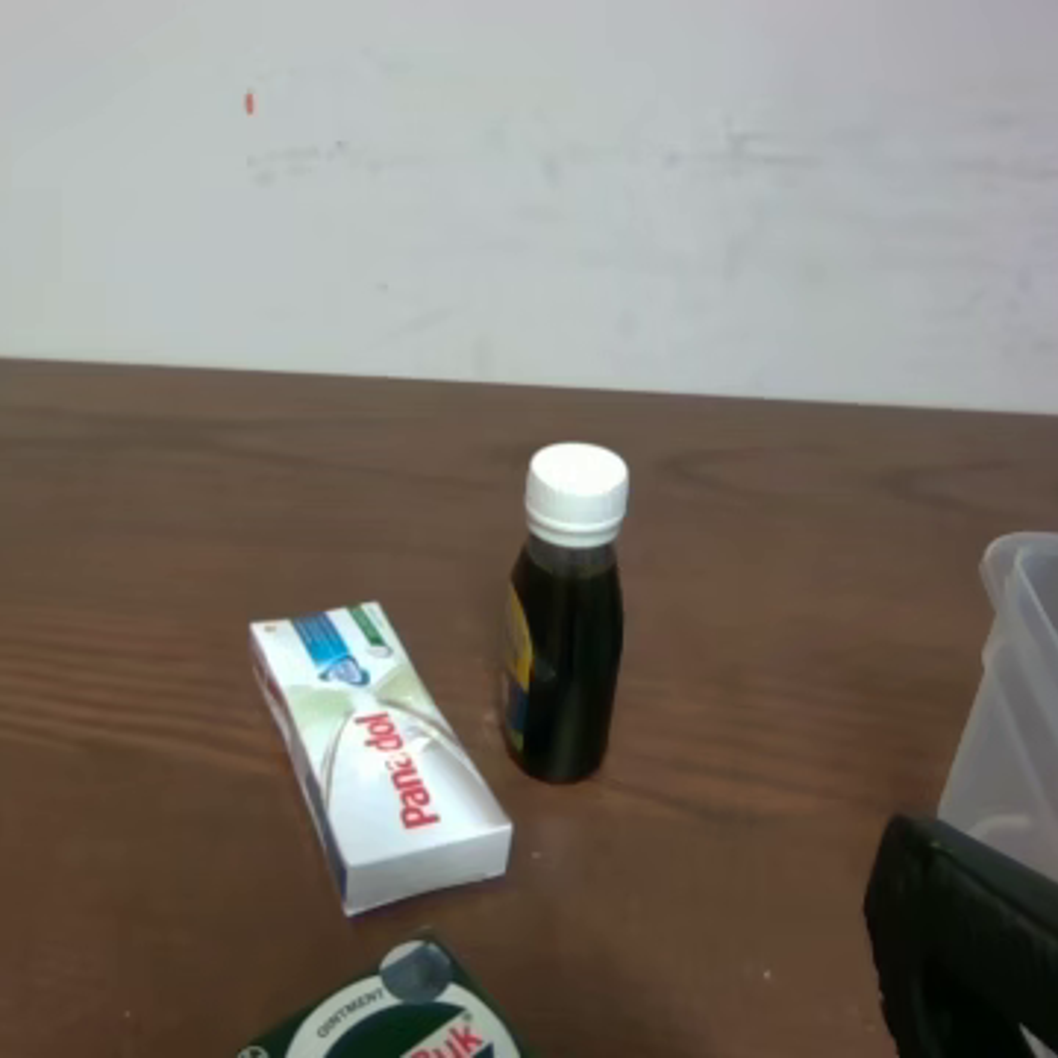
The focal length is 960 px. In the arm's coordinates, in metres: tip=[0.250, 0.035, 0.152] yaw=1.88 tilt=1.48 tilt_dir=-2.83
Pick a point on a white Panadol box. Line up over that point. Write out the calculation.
White Panadol box: pixel (409, 821)
Spot straight below the gripper: below the image
Error right in the image ≈ 0.006 m
Error up in the image ≈ 0.127 m
Image right, in the arm's axes = (cos(yaw), sin(yaw)) = (cos(1.88), sin(1.88)) = (-0.304, 0.953)
Image up, in the arm's axes = (-sin(yaw), cos(yaw)) = (-0.953, -0.304)
Move = error right × image right + error up × image up = 0.006 × (-0.304, 0.953) + 0.127 × (-0.953, -0.304) = (-0.123, -0.033) m
Goal = tip + move = (0.250, 0.035) + (-0.123, -0.033) = (0.127, 0.002) m
Length of the move = √((-0.123)² + (-0.033)²) = 0.127 m
Lined up to begin with (within 0.02 m)? 0.127 ≥ 0.02, so no
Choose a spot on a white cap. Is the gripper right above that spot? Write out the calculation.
White cap: pixel (580, 474)
Spot straight below the gripper: below the image
Error right in the image ≈ 0.054 m
Error up in the image ≈ 0.181 m
Image right, in the arm's axes = (cos(yaw), sin(yaw)) = (cos(1.88), sin(1.88)) = (-0.304, 0.953)
Image up, in the arm's axes = (-sin(yaw), cos(yaw)) = (-0.953, -0.304)
Move = error right × image right + error up × image up = 0.054 × (-0.304, 0.953) + 0.181 × (-0.953, -0.304) = (-0.189, -0.004) m
Goal = tip + move = (0.250, 0.035) + (-0.189, -0.004) = (0.061, 0.031) m
Length of the move = √((-0.189)² + (-0.004)²) = 0.189 m
Lined up (within 0.02 m)? 0.189 ≥ 0.02, so no
